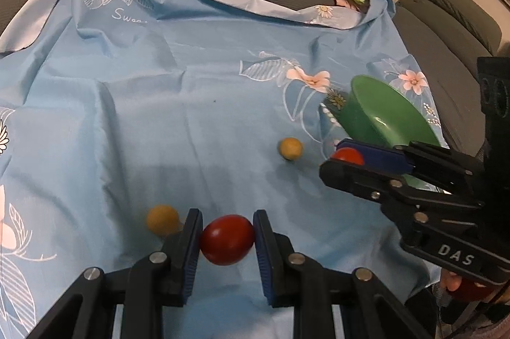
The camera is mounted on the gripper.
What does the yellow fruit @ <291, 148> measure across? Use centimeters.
3 cm
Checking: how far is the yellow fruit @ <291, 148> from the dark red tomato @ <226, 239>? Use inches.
6 in
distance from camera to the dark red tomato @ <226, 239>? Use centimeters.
10 cm
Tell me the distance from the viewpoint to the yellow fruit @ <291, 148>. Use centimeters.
24 cm
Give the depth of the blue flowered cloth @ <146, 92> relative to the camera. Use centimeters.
24 cm
